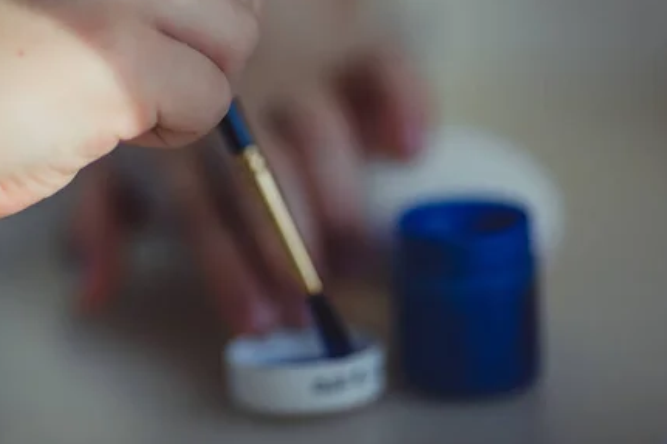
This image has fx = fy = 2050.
Find the depth of the blue paint jar seen at (466, 299). I need it in m.
Approximately 0.474 meters.

please estimate depth for point (581, 170)
I need it in m.
Approximately 0.653 meters.

Give me the depth of the round white lid seen at (302, 375). I need it in m.
Approximately 0.471 meters.

Which object lies further away from the lens, point (157, 240) or point (612, 368)?
Point (157, 240).

Straight-line distance, the blue paint jar seen at (466, 299) to the round white lid seen at (302, 375) (m)?
Approximately 0.042 meters.

Camera distance of point (632, 181) (m)?
Approximately 0.639 meters.

What is the distance between point (157, 240) and point (612, 368), measured point to point (m)?
Approximately 0.160 meters.

